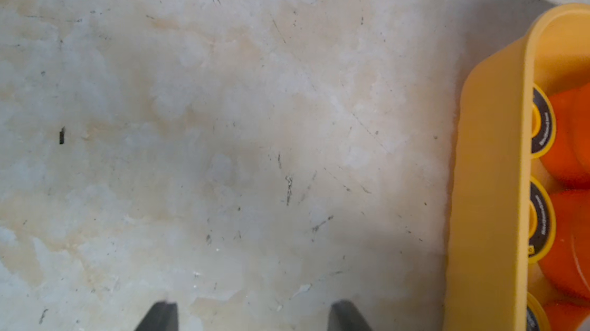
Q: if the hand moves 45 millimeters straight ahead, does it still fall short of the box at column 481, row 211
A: Yes
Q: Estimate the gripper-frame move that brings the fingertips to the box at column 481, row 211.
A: Right by 126 millimeters / down by 47 millimeters / forward by 95 millimeters
